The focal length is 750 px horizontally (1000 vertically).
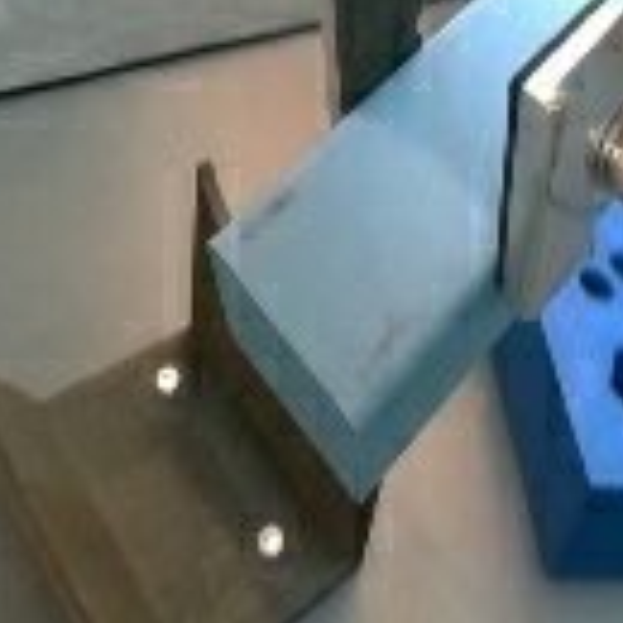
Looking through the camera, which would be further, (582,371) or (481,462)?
(481,462)

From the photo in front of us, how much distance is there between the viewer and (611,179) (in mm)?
112

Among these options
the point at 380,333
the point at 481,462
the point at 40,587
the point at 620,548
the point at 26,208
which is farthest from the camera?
the point at 26,208

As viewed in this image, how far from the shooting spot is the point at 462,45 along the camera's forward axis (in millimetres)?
156

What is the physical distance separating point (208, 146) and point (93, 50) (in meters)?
0.086

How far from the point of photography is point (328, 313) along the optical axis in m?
0.132

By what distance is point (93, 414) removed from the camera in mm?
324

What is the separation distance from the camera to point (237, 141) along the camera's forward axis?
0.469 metres

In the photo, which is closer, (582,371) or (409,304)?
(409,304)

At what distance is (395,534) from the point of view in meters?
0.318

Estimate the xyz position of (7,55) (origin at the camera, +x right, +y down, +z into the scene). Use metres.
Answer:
(-0.171, -0.110, 0.453)

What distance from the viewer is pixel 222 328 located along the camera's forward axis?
13.28 inches

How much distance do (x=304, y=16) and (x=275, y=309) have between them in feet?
1.512

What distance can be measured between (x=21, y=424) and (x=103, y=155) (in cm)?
17.5

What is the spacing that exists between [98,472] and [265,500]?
6.6 cm

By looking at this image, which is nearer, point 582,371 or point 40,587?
point 40,587

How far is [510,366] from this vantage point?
365 millimetres

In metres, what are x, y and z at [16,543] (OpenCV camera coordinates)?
(-0.108, 0.065, 0.294)

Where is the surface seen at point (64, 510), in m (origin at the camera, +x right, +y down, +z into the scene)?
(-0.085, 0.052, 0.275)

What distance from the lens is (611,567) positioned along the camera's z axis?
31.3cm

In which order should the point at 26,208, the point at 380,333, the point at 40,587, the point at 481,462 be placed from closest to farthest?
the point at 380,333 → the point at 40,587 → the point at 481,462 → the point at 26,208

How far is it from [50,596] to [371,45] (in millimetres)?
208

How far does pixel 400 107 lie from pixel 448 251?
0.028 metres
